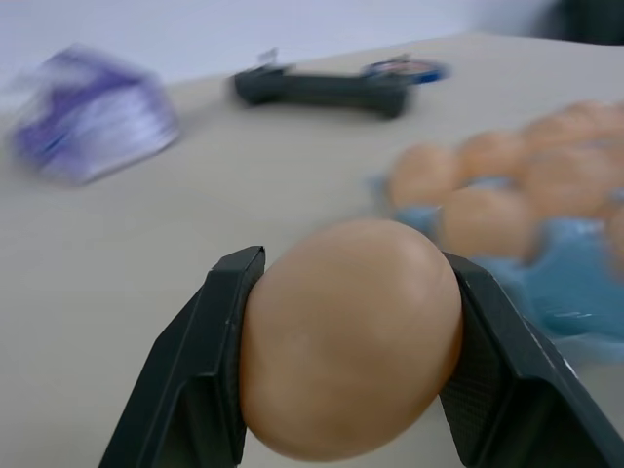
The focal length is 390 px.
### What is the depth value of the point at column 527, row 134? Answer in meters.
0.219

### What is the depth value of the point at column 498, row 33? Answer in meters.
0.874

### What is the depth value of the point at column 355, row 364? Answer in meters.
0.062

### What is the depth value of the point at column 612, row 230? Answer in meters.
0.148

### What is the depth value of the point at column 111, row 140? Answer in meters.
0.318

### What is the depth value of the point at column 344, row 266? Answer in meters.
0.068

